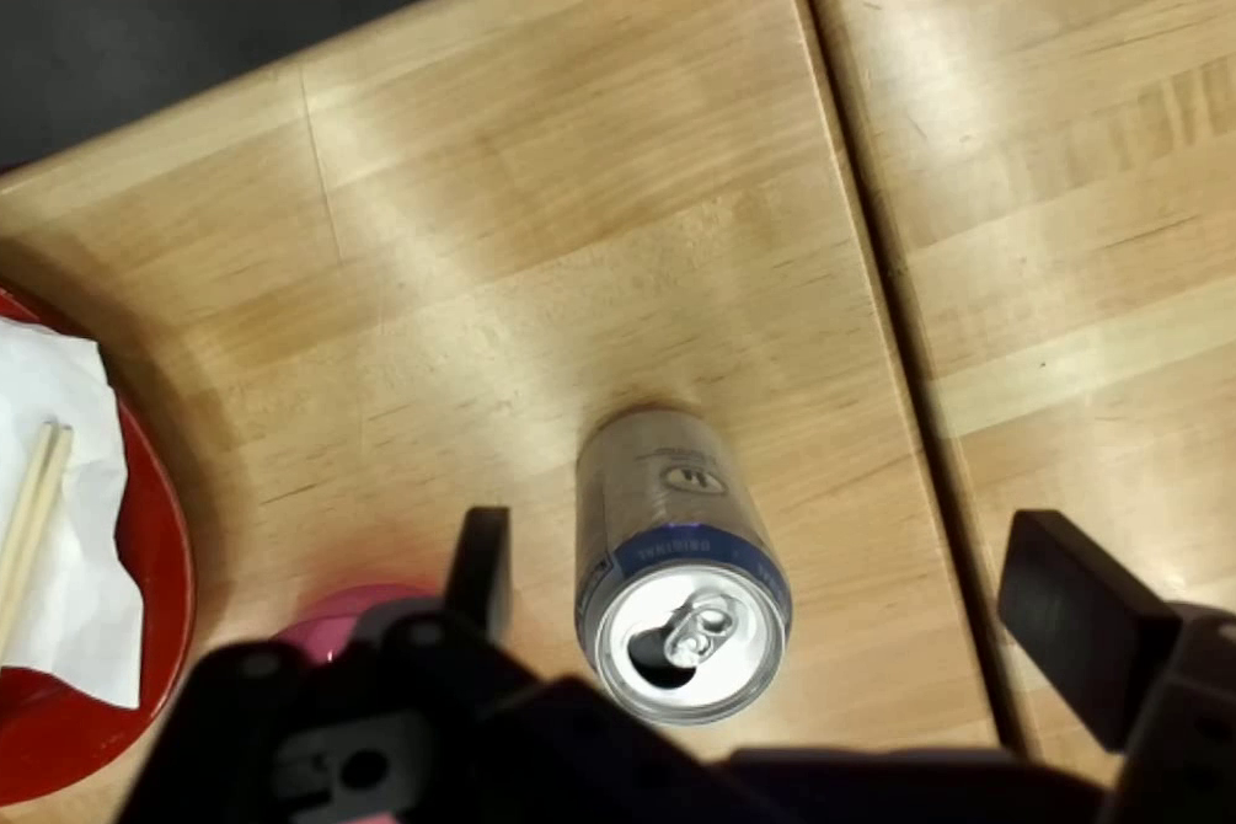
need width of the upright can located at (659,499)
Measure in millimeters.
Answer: Around 62 mm, I'd say.
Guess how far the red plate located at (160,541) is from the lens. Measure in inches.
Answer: Depth: 13.8 in.
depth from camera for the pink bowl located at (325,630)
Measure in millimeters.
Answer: Approximately 382 mm.
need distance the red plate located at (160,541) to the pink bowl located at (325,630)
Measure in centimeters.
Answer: They're about 7.5 cm apart.
